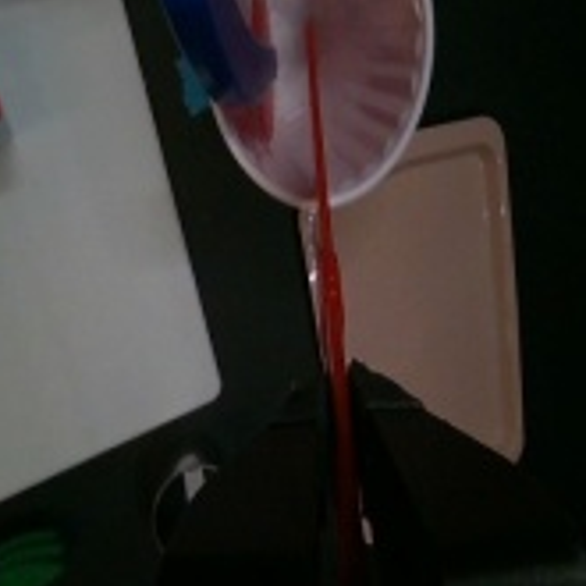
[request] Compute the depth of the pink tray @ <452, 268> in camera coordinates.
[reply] 16.0 inches
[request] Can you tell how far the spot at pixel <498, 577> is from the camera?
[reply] 2.7 inches
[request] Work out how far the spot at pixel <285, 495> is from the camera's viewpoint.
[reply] 3.4 inches
